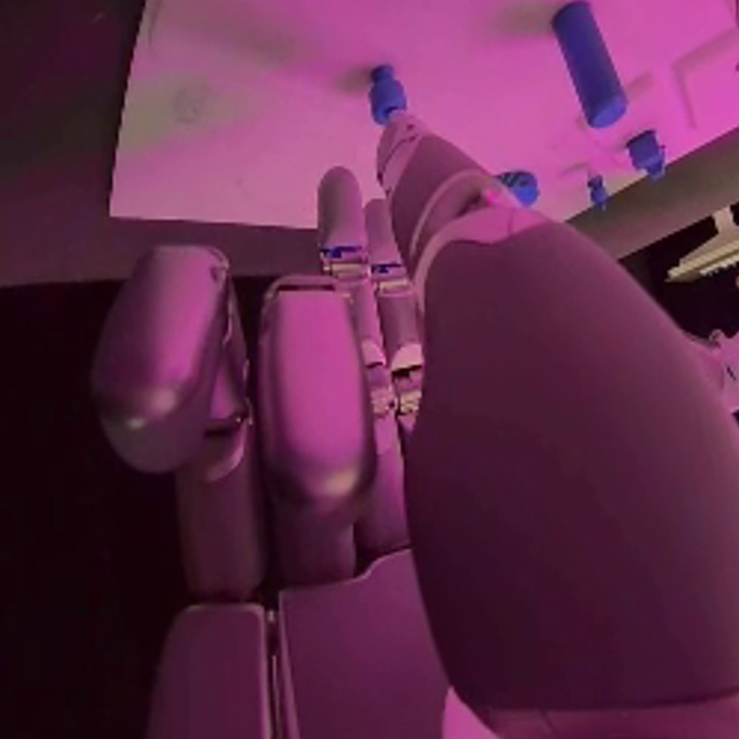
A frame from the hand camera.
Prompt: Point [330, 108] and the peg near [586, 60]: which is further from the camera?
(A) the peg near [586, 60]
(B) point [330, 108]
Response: (B)

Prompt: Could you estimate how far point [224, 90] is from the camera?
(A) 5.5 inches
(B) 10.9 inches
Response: (A)

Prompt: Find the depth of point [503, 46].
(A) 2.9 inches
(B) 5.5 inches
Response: (B)

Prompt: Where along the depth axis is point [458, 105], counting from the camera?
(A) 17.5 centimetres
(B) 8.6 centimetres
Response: (A)

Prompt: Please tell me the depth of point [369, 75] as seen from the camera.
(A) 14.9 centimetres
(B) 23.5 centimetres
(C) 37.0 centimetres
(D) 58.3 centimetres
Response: (A)

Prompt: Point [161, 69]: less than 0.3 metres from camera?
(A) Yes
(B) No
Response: (A)

